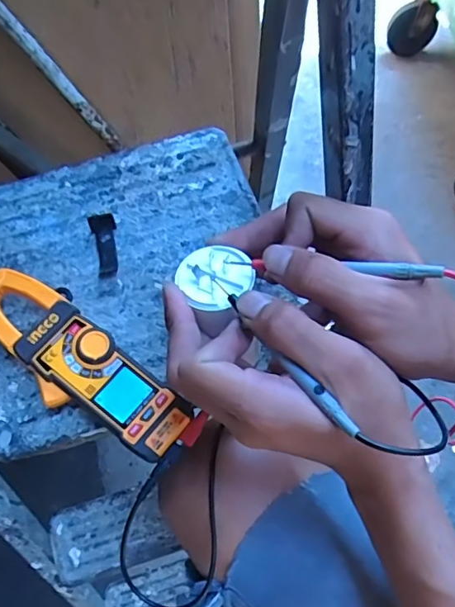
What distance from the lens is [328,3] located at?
26.0 cm

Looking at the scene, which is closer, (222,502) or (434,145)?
(222,502)

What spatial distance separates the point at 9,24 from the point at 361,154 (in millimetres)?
610

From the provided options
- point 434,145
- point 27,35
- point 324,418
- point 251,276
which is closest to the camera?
point 324,418

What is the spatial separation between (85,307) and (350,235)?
231mm

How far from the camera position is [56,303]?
0.388 meters

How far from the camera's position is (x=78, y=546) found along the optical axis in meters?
0.529

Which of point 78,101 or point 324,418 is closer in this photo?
point 324,418

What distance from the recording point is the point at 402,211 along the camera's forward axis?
1709 mm

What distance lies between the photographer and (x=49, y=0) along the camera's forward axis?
28.33 inches

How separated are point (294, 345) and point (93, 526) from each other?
0.392 m

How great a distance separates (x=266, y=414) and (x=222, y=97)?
0.739 m

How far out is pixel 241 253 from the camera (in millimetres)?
332

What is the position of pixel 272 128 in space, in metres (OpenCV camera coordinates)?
(0.039, -0.148, 0.459)

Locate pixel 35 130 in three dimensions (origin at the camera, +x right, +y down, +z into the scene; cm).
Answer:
(-31.4, -27.7, 88.6)

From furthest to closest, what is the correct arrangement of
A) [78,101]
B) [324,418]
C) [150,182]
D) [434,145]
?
[434,145] > [78,101] > [150,182] > [324,418]

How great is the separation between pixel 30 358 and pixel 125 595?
48.9 cm

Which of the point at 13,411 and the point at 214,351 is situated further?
the point at 13,411

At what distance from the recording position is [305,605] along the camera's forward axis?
1.155 ft

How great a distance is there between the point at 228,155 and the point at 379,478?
32.4 cm

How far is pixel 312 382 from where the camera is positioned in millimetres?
268

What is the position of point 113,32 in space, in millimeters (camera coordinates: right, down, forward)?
(-157, -370, 763)

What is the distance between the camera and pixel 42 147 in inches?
35.83
